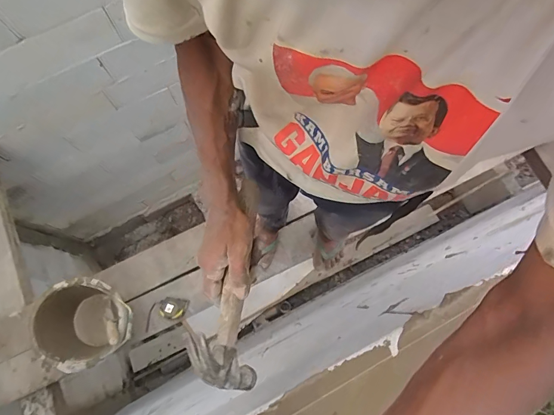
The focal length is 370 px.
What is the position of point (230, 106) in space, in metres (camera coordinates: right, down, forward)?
(-0.062, -0.134, 0.494)

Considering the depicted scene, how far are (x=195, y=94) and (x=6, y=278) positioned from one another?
5.033ft

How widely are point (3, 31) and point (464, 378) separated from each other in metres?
1.68

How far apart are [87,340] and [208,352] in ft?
3.75

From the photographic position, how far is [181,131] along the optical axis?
2460mm

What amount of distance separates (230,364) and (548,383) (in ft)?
1.09

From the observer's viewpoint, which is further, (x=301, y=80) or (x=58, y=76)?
(x=58, y=76)

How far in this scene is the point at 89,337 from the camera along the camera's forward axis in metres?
1.36

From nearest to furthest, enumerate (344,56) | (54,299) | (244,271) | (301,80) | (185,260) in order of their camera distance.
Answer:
(344,56), (301,80), (244,271), (54,299), (185,260)

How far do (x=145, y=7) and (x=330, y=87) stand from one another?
196mm

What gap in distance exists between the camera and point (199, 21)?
0.39m

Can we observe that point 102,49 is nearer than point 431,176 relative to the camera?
No

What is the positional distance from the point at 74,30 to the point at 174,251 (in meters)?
0.94

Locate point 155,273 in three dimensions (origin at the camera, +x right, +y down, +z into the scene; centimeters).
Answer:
(-47.5, 25.8, 146.0)

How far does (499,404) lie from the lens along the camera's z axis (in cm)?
27.6

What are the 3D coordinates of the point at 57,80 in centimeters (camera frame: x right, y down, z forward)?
(-94.2, -54.7, 160.3)

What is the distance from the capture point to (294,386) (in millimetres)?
582

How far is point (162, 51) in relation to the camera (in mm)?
1739

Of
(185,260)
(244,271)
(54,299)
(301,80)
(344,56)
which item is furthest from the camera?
(185,260)

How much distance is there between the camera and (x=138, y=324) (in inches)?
56.33

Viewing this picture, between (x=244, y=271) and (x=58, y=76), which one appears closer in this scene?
(x=244, y=271)

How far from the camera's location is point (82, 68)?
161.1 cm

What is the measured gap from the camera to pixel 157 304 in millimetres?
1456
